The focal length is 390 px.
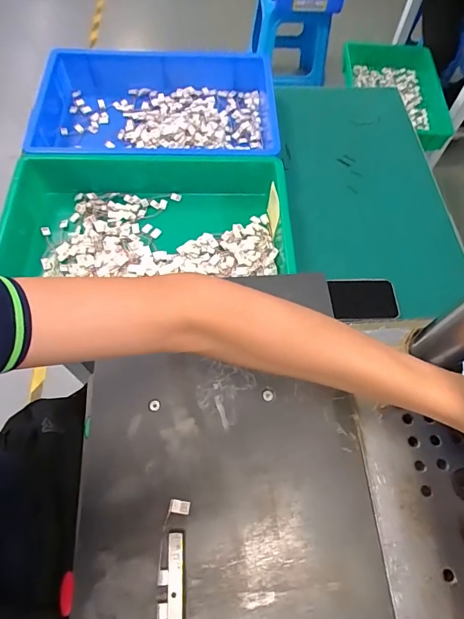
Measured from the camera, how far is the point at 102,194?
2.273 feet

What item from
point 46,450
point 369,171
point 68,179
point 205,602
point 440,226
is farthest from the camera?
point 440,226

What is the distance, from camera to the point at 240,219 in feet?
2.233

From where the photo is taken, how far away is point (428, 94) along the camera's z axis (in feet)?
4.203

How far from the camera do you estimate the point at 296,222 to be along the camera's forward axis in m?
0.853

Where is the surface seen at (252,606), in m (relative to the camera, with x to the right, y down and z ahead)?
(0.019, 0.277, 0.365)

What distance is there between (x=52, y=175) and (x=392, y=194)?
66.1 cm

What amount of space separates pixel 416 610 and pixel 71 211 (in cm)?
70.4

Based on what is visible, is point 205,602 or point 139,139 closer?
point 205,602

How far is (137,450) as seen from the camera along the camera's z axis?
423mm

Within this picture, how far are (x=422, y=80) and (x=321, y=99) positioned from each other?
789 mm

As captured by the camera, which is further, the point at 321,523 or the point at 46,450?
the point at 46,450

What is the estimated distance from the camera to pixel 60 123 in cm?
77.3

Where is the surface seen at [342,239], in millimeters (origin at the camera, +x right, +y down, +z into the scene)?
(250, -159, 884)

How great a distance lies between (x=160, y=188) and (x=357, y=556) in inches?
23.79

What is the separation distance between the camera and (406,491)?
411 mm

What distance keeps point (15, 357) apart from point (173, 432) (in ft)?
0.751

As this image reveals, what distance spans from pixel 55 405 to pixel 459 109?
4.572 ft

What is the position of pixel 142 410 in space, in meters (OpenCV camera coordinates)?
(-0.101, 0.114, 0.444)

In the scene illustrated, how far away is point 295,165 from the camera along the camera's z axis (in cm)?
80.0

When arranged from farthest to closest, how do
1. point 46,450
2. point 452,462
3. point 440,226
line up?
1. point 440,226
2. point 46,450
3. point 452,462

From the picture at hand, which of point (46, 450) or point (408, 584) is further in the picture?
point (46, 450)

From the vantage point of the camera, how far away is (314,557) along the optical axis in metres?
0.381
